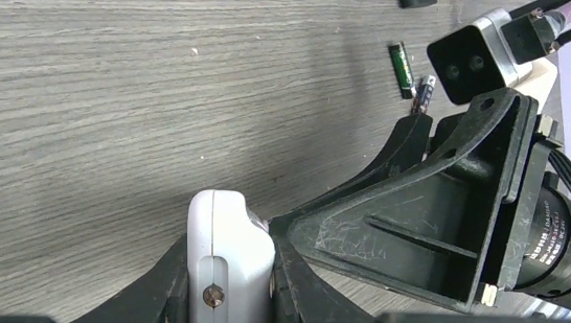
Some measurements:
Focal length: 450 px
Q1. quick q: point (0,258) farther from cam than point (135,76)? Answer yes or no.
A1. No.

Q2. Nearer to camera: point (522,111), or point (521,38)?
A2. Point (522,111).

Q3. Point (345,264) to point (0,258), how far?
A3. ~13.5 centimetres.

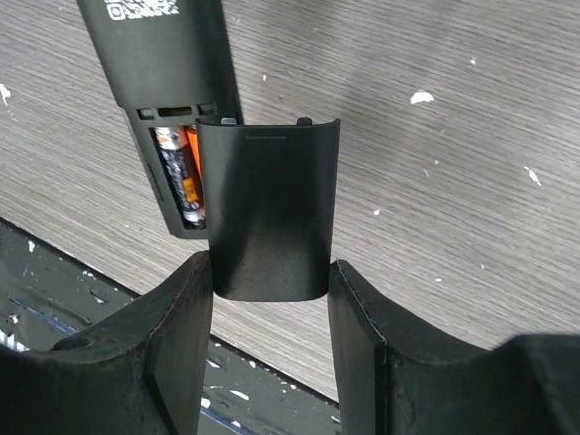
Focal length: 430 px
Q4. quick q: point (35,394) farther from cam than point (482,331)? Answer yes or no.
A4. No.

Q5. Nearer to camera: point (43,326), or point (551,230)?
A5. Point (551,230).

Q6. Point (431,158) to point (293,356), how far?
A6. ~15.2 centimetres.

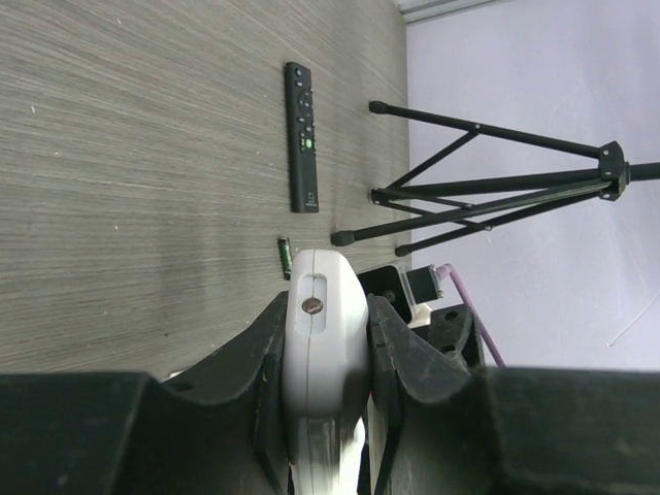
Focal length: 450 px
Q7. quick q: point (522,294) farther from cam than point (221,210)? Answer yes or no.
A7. Yes.

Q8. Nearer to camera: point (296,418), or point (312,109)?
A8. Point (296,418).

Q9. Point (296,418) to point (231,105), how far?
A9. ~33.3 centimetres.

